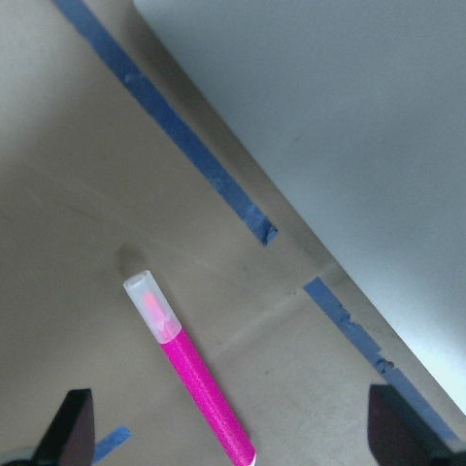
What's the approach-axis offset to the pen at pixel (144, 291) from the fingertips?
7 centimeters
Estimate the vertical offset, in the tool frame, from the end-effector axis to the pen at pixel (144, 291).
up 2 centimeters
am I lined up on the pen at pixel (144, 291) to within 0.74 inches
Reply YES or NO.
NO
